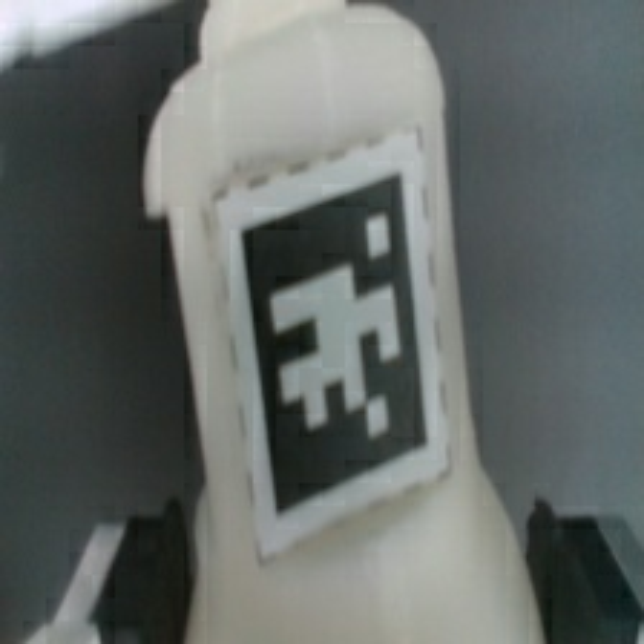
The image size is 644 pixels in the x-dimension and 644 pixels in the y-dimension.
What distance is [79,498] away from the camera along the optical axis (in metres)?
0.131

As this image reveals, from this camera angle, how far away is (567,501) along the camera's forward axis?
14.1cm

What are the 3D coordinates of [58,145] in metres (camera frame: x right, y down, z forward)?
(-0.068, -0.025, 0.116)

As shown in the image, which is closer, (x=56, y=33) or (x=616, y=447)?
(x=56, y=33)

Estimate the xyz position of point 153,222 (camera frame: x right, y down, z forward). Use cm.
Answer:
(-4.5, -1.4, 12.0)

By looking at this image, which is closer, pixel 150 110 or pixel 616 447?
pixel 150 110

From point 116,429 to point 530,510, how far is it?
0.123 metres

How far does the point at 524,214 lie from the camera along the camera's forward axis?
0.127 meters

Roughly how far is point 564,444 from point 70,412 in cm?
14.4

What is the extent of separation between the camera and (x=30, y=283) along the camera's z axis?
0.396ft

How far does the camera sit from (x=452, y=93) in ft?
0.398

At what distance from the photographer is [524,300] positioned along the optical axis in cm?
13.1

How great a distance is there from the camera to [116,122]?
0.379ft

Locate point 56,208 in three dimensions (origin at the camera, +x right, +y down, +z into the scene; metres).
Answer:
(-0.070, -0.016, 0.118)

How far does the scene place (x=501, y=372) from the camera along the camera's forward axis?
0.134 metres

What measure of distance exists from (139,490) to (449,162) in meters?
0.102

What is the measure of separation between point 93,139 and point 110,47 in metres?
0.014

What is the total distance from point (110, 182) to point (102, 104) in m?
0.011

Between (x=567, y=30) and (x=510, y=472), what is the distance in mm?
72

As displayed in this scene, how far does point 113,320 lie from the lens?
12.4cm
